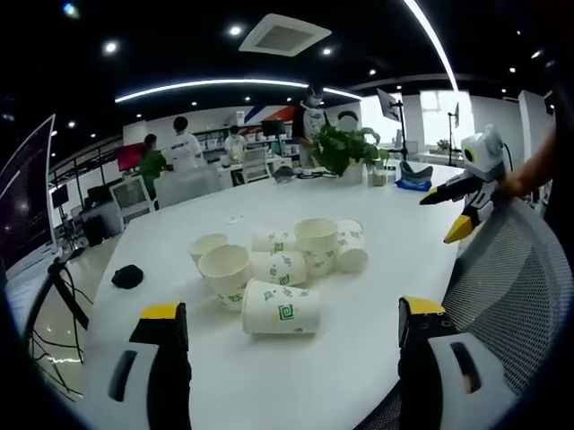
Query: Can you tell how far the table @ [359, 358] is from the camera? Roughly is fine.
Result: about 0.16 meters
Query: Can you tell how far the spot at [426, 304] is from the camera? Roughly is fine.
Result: about 0.08 meters
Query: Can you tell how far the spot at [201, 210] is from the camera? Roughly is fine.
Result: about 0.82 meters
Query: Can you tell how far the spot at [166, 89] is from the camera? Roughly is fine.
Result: about 2.36 meters
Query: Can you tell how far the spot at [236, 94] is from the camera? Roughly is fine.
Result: about 4.42 meters
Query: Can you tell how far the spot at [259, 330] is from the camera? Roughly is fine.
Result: about 0.18 meters
